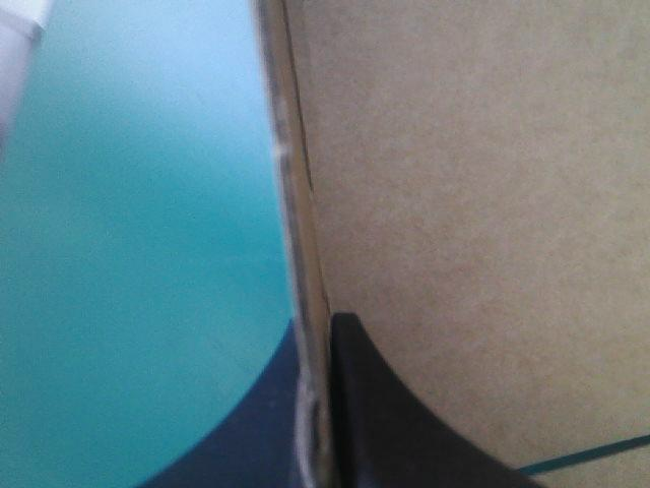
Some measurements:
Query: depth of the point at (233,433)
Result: about 0.071 meters
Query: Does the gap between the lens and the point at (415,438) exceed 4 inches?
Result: no
